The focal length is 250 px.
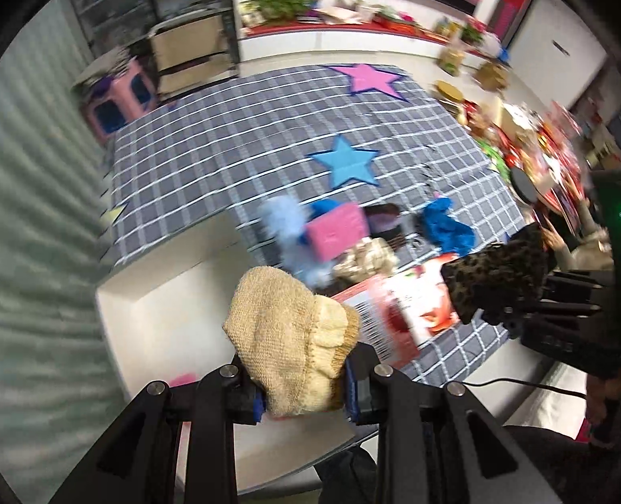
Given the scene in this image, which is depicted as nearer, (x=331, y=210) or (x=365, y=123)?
(x=331, y=210)

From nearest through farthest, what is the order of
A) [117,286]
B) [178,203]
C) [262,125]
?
[117,286], [178,203], [262,125]

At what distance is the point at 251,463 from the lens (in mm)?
218

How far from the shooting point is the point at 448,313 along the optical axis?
270mm

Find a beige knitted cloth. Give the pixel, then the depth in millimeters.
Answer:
[287,338], 77 millimeters

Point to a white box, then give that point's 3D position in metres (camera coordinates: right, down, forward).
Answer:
[167, 310], at (-0.205, 0.082, 0.302)

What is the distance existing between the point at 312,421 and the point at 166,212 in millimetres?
386

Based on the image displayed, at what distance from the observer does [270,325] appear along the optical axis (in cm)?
7.9

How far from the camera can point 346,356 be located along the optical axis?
0.09m

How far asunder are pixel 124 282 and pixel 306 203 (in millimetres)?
289

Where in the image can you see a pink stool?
(119, 98)

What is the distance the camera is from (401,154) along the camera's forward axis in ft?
1.42

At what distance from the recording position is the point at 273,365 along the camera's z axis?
0.07 meters

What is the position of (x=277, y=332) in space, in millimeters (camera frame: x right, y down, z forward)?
(-11, 26, 77)

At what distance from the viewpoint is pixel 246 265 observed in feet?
1.10

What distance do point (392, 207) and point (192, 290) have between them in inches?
11.80

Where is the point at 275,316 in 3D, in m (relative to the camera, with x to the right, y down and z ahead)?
(-0.012, 0.022, 0.080)

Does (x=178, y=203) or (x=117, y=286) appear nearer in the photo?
(x=117, y=286)

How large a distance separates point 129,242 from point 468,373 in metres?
0.59

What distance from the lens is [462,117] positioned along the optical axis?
651 mm
